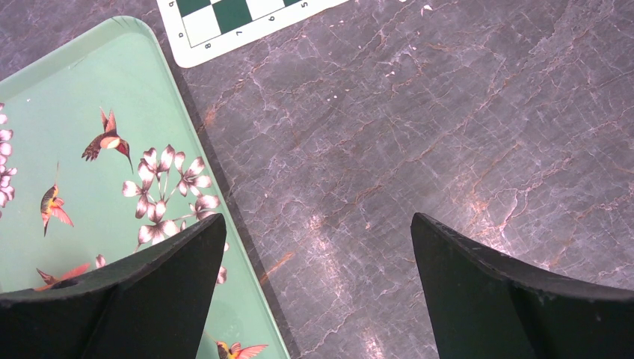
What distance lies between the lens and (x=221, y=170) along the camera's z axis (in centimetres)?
33.9

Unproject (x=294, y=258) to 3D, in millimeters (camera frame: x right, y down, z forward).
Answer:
(-28, 77, 324)

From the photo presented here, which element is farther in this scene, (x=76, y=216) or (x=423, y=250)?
(x=76, y=216)

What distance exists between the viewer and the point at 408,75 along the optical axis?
1.033 ft

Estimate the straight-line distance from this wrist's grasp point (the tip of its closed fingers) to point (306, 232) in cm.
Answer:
17.8

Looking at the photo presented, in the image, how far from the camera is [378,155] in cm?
31.6

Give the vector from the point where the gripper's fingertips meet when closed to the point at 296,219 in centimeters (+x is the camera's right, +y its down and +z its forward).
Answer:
(-2.4, 2.0, 17.6)

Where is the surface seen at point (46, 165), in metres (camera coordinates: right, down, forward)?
(-0.314, -0.018, 0.366)

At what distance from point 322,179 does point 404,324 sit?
0.520ft

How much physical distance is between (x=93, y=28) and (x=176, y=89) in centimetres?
12.2

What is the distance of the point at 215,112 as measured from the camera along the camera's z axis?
0.342 meters

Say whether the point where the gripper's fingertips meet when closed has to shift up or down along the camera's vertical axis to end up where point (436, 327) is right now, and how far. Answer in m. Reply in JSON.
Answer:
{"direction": "down", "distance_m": 0.035}

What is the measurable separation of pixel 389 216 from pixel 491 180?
10.0cm

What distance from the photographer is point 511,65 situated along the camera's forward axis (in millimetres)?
301

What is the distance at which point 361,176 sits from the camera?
31.8cm

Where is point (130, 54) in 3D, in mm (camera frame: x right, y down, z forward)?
(-212, -140, 355)

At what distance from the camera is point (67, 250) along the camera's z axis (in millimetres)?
357

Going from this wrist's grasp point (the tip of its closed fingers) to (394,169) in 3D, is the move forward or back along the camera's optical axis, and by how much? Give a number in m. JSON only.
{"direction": "forward", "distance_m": 0.164}

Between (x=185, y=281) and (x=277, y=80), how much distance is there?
267 millimetres

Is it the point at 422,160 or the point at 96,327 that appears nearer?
the point at 96,327

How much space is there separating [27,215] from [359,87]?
40.0cm

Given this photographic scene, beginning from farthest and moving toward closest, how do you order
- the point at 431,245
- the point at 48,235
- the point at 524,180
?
the point at 48,235
the point at 524,180
the point at 431,245

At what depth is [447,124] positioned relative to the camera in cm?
30.8

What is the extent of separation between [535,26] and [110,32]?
43.7 cm

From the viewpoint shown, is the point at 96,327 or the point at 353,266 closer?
the point at 96,327

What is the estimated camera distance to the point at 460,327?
97 millimetres

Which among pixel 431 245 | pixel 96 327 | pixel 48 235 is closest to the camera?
pixel 96 327
